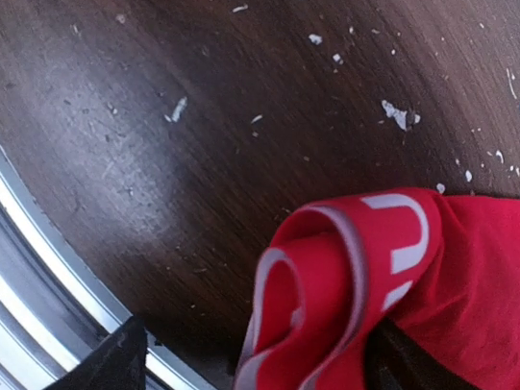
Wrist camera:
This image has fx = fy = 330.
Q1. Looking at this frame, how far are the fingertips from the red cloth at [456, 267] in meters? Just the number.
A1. 0.065

